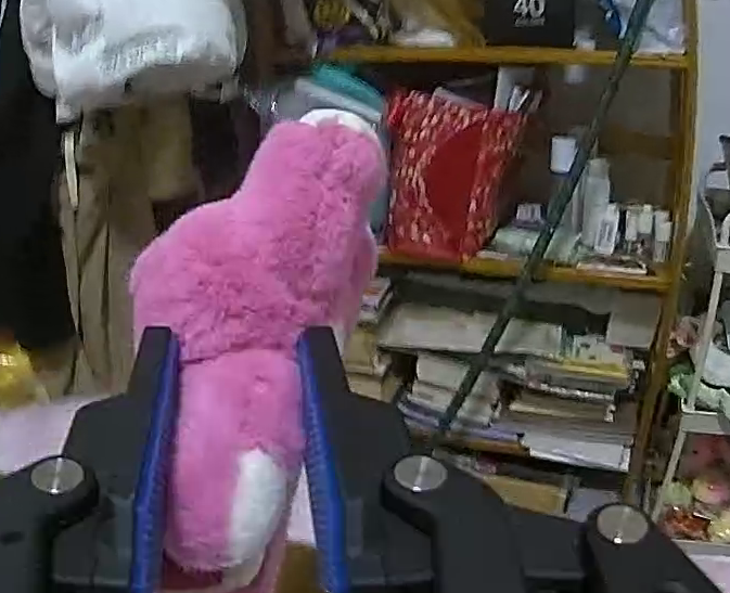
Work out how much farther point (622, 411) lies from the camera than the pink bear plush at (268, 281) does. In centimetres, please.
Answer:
about 95.9 centimeters
